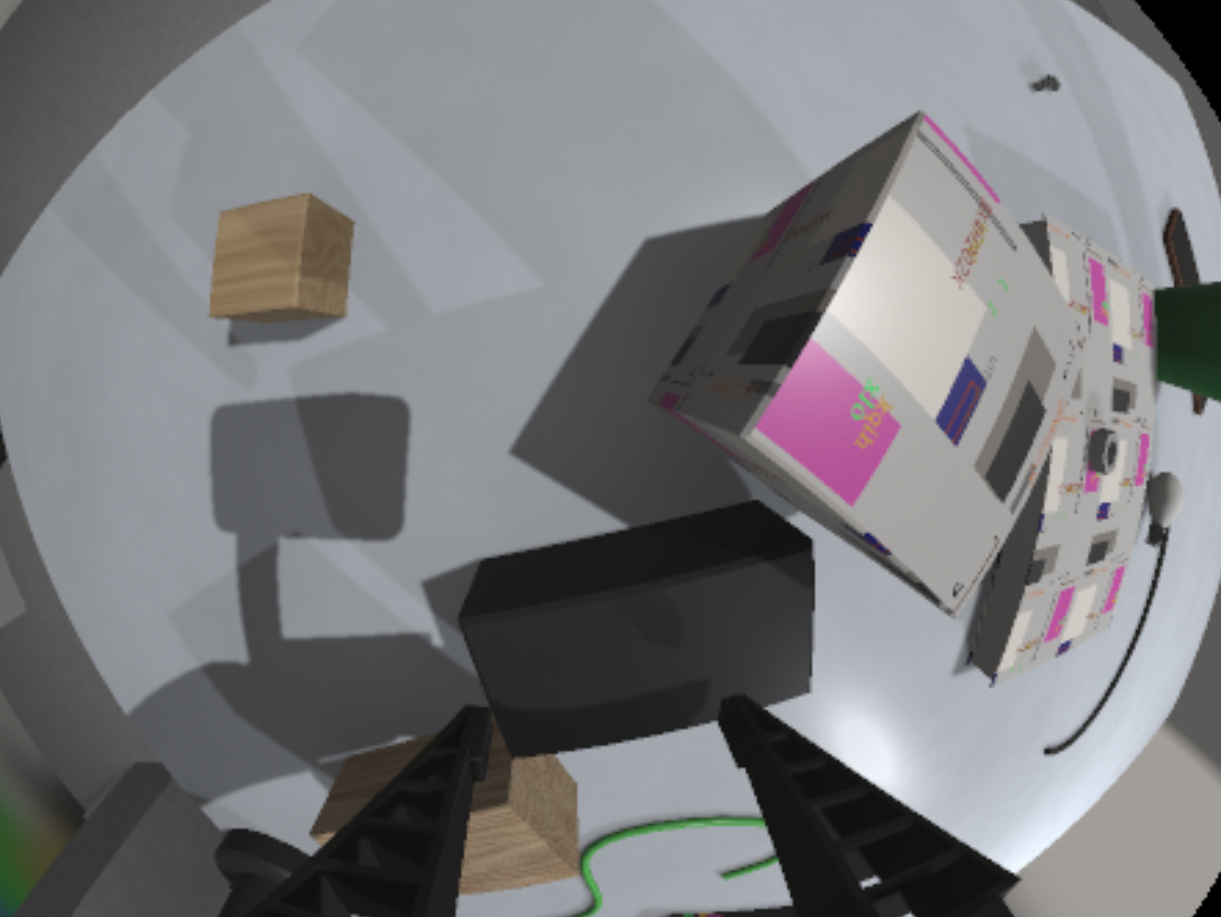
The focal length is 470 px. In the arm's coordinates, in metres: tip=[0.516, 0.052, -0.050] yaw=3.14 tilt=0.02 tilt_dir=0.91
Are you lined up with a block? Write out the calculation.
Block: at (642, 628)
Where the gripper would land: (604, 690)
Gap right in the picture ~ 0.007 m
Gap up in the picture ~ 0.016 m
Picture right, in the arm's axes = (cos(yaw), sin(yaw)) = (cos(3.14), sin(3.14)) = (-1.000, 0.002)
Picture up, in the arm's axes = (-sin(yaw), cos(yaw)) = (-0.002, -1.000)
Move = gap right * picture right + gap up * picture up = 0.007 * (-1.000, 0.002) + 0.016 * (-0.002, -1.000) = (-0.007, -0.016) m
Goal = tip + move = (0.516, 0.052) + (-0.007, -0.016) = (0.509, 0.036) m
Distance to move = sqrt((-0.007)**2 + (-0.016)**2) = 0.017 m
Lined up (within 0.02 m)? 0.017 < 0.02, so yes
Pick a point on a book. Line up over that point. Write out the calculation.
Book: at (1064, 495)
Where the gripper would land: (604, 690)
Gap right in the picture ~ 0.180 m
Gap up in the picture ~ 0.039 m
Picture right, in the arm's axes = (cos(yaw), sin(yaw)) = (cos(3.14), sin(3.14)) = (-1.000, 0.002)
Picture up, in the arm's axes = (-sin(yaw), cos(yaw)) = (-0.002, -1.000)
Move = gap right * picture right + gap up * picture up = 0.180 * (-1.000, 0.002) + 0.039 * (-0.002, -1.000) = (-0.180, -0.039) m
Goal = tip + move = (0.516, 0.052) + (-0.180, -0.039) = (0.336, 0.013) m
Distance to move = sqrt((-0.180)**2 + (-0.039)**2) = 0.184 m
Lined up before moving (within 0.02 m)? 0.184 >= 0.02, so no
